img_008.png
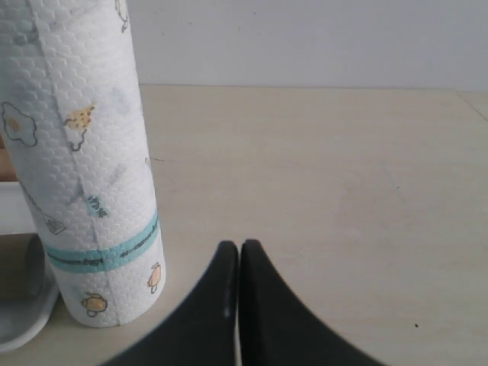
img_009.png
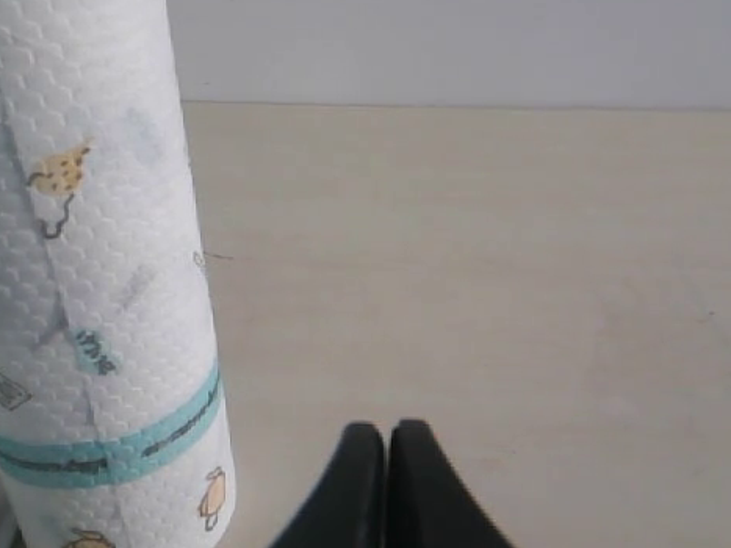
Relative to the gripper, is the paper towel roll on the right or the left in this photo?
left
